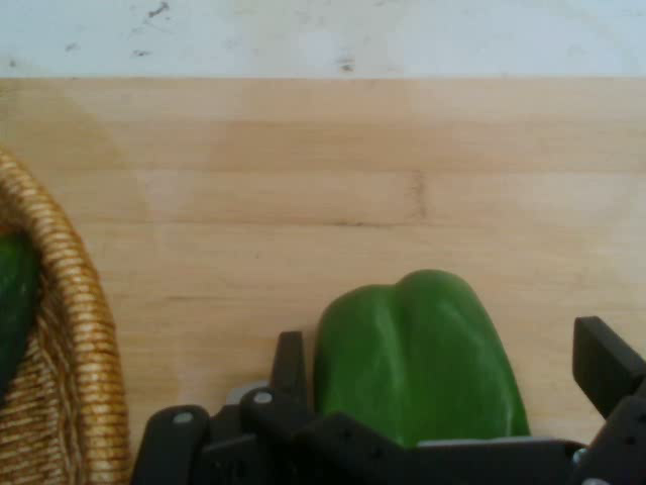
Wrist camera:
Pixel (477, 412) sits 17.0 cm from the camera.
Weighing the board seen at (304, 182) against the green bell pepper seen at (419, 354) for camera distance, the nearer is the green bell pepper.
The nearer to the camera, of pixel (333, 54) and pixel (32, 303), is pixel (32, 303).
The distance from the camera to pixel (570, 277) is 24.7 cm.
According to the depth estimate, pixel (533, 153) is 26.5 cm from the camera.
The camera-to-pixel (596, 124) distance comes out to 26.8 cm.
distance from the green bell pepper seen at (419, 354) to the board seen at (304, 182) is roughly 11.0 cm
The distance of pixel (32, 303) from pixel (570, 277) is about 20.6 cm.
